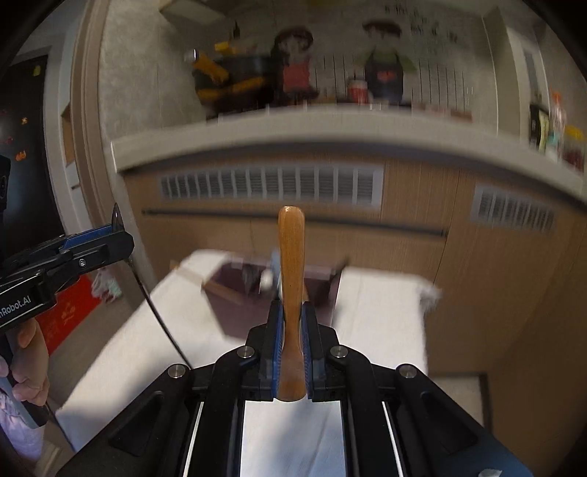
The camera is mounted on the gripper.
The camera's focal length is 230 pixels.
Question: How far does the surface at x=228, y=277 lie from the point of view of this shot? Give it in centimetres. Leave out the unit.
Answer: 36

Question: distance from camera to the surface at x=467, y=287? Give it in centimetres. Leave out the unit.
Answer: 41

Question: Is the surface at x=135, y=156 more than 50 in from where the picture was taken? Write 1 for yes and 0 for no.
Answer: 0

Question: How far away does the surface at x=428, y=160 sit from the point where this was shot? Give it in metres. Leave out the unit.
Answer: 0.33

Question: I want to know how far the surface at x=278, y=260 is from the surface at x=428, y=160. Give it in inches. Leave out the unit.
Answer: 13

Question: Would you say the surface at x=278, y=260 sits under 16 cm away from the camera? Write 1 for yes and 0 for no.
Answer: 0

